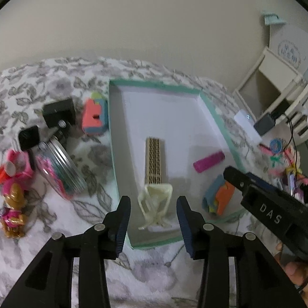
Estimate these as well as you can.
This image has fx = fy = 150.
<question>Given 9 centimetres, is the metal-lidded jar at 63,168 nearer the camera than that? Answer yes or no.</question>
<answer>No</answer>
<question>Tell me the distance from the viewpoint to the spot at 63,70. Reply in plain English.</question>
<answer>About 29.3 centimetres from the camera.</answer>
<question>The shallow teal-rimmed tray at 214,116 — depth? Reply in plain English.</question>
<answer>The shallow teal-rimmed tray at 214,116 sits about 31.0 centimetres away.</answer>
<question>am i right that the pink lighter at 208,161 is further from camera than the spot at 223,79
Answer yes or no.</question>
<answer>No</answer>
